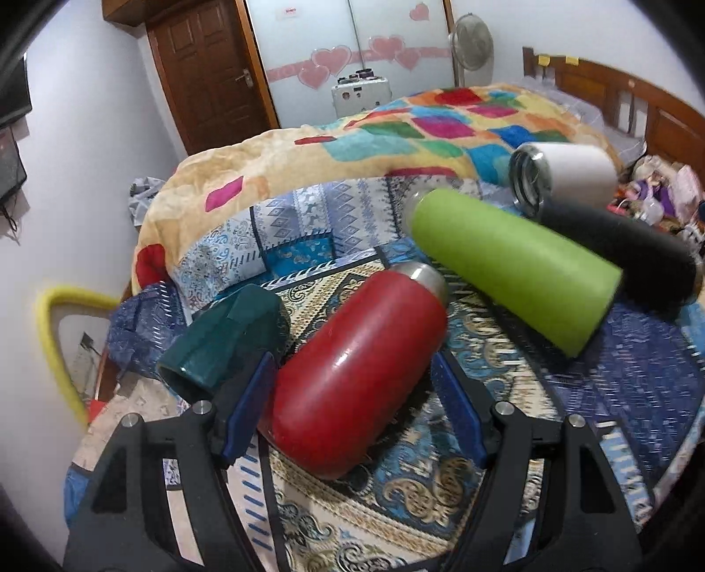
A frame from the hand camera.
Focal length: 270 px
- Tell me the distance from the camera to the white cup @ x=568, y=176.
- 18.7 cm
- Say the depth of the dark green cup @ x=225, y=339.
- 13.5 cm
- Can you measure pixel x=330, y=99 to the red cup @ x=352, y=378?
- 202.7 cm
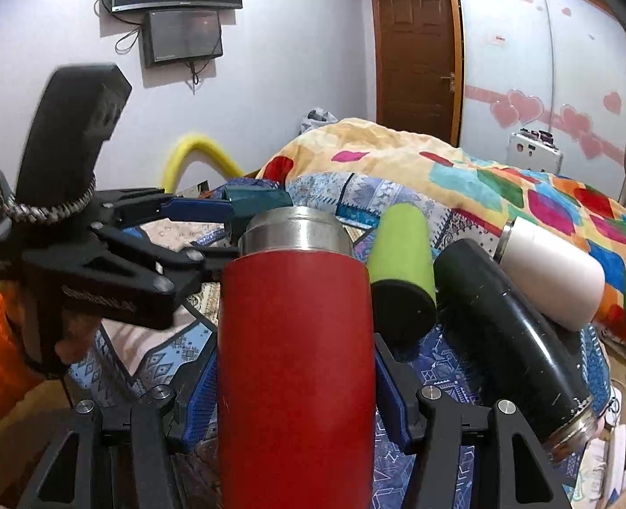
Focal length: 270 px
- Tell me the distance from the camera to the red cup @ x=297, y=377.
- 7.0 cm
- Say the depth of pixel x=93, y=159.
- 10.6 cm
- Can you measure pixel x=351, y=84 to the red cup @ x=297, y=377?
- 265.9 cm
